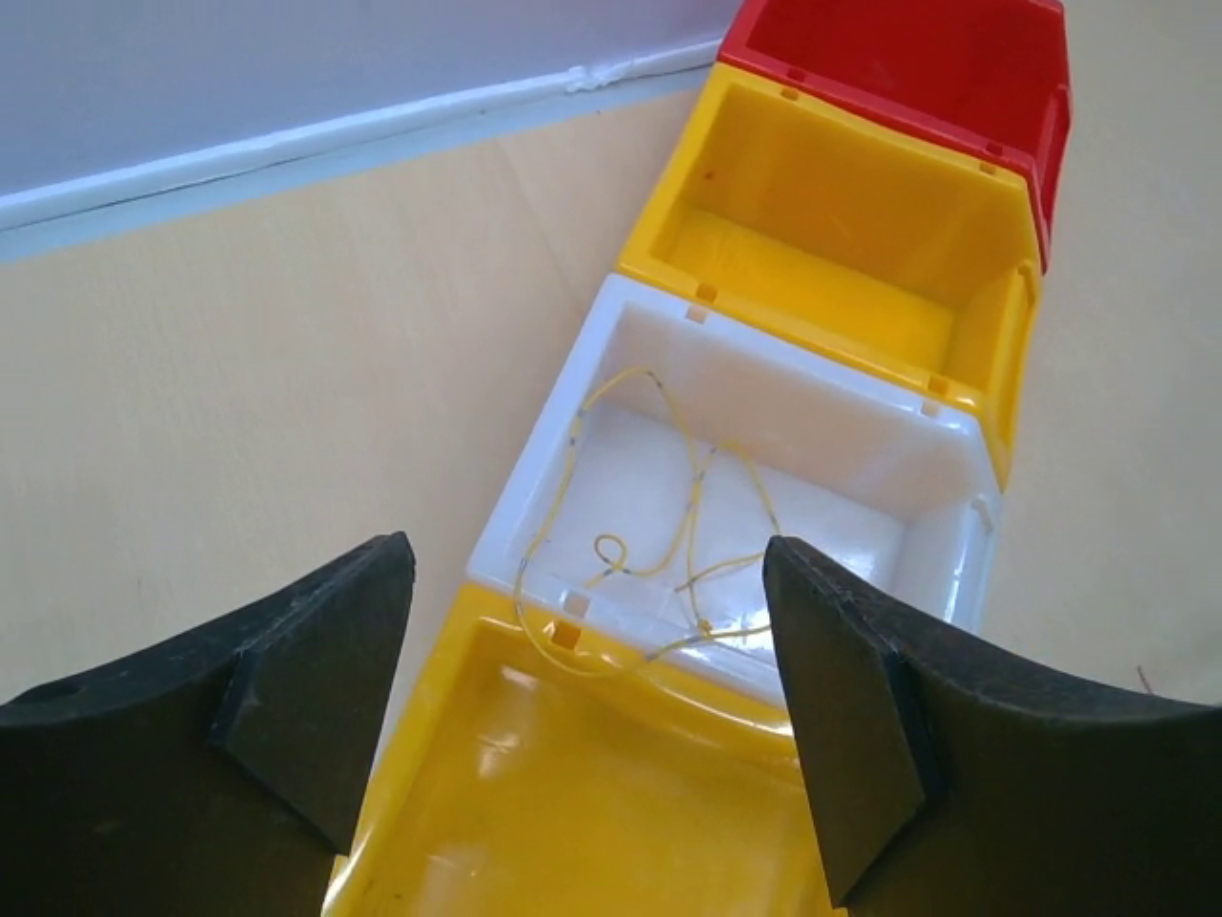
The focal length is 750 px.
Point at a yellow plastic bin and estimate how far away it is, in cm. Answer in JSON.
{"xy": [875, 247], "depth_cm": 36.4}
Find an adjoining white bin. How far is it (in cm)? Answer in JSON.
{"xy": [875, 472], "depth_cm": 30.8}
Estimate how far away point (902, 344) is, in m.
0.362
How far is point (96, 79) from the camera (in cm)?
31.3
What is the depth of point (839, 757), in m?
0.105
